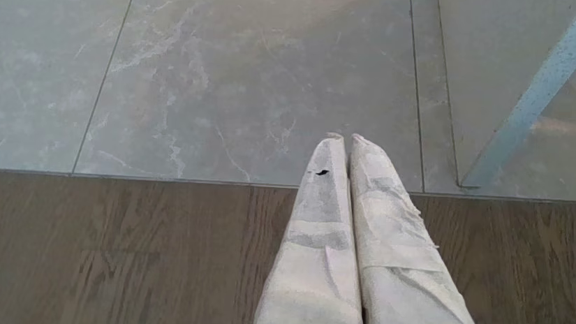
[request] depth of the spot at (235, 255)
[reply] 0.737 m
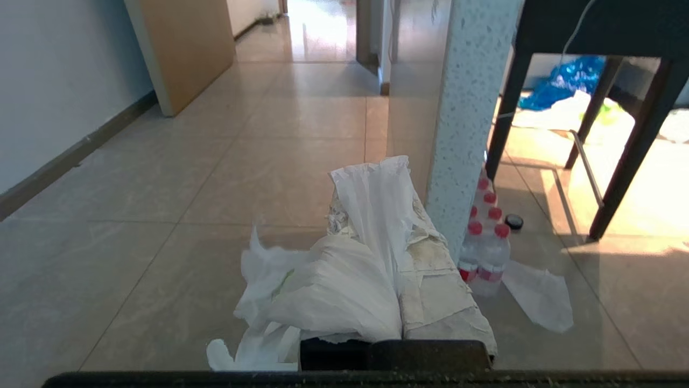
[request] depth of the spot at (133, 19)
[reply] 1.581 m
